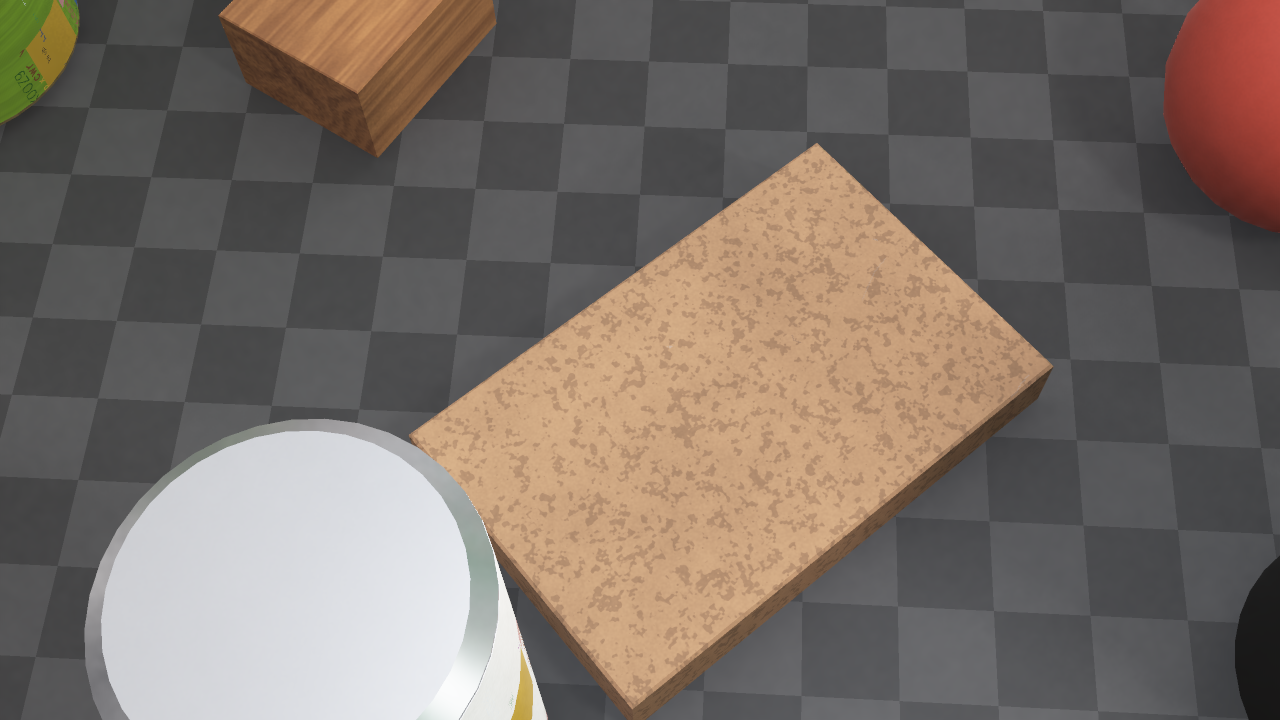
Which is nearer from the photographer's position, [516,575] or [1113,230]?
[516,575]

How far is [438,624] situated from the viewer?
0.23m

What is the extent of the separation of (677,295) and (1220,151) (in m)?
0.14

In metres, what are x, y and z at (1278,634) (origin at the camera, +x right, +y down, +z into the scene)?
(0.138, 0.059, 0.327)

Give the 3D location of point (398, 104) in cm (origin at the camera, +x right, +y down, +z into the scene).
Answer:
(-6.6, -7.0, 41.7)

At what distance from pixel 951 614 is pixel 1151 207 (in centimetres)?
13.0

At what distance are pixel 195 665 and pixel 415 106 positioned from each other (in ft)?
0.74

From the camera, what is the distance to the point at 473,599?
0.24 m

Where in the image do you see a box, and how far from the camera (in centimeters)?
(729, 426), 36.1 centimeters

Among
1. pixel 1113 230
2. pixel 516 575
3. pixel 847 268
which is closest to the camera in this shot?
pixel 516 575

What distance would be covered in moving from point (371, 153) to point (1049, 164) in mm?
187

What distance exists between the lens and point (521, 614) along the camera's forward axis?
1.188ft

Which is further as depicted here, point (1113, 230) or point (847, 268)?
point (1113, 230)

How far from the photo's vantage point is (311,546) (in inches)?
9.51

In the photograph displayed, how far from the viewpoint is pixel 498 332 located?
397 millimetres

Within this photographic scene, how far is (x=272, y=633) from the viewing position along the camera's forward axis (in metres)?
0.23

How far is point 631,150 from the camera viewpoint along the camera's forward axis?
16.59 inches

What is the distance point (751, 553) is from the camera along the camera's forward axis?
34.7cm
